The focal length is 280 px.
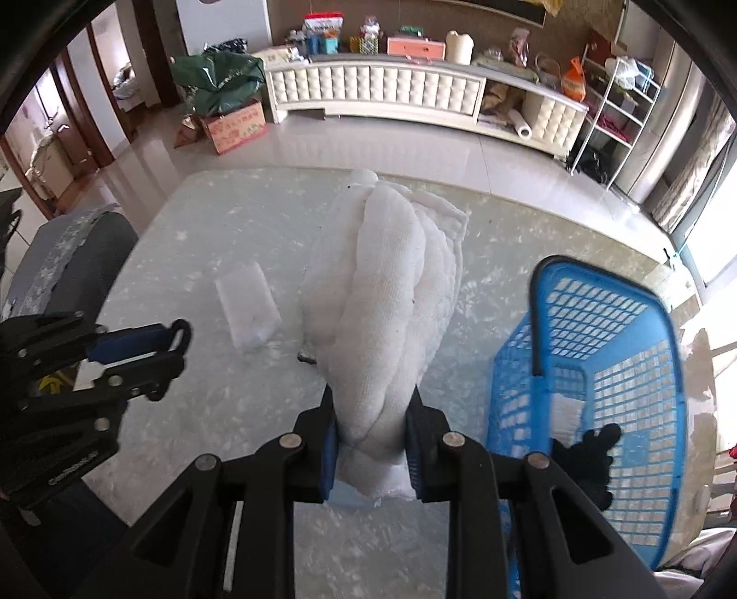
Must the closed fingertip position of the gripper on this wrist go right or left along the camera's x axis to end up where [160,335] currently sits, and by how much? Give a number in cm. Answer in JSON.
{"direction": "left", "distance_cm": 14.3}

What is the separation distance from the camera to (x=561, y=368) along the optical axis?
280 mm

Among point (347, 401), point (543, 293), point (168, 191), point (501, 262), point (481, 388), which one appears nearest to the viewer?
point (347, 401)

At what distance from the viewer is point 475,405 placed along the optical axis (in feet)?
0.908

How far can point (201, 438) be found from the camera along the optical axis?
0.856 feet

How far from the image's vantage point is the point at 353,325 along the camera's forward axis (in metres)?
0.094

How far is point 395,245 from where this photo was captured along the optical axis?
3.86 inches

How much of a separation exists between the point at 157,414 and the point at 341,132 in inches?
56.39

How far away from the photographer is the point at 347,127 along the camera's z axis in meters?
1.243

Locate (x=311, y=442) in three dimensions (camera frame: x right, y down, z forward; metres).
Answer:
(-0.017, 0.039, 0.078)

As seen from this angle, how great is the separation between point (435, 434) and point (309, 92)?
165.4 cm

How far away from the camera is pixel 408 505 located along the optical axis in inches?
9.12

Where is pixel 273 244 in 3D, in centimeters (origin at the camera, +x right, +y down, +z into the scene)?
(-13.2, -9.9, 37.3)

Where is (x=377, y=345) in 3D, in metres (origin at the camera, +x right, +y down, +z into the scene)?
(0.003, 0.010, 0.091)

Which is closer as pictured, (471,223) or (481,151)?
(471,223)

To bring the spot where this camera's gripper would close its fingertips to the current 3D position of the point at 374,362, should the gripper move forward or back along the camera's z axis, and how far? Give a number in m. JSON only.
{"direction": "back", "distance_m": 0.039}

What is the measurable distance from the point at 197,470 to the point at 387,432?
0.206ft

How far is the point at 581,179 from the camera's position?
113.9 centimetres

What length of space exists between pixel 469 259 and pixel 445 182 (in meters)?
0.896

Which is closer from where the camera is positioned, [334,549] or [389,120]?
[334,549]

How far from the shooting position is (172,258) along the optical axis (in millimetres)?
371

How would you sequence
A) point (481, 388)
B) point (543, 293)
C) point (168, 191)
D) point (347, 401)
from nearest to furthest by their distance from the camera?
point (347, 401) < point (543, 293) < point (481, 388) < point (168, 191)

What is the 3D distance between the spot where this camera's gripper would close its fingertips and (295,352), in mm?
195

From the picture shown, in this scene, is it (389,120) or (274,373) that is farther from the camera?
(389,120)

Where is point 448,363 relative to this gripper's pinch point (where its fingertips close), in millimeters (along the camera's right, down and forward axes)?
(88, 17, 168)

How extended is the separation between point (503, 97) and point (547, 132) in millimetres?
319

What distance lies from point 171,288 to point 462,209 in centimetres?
45.9
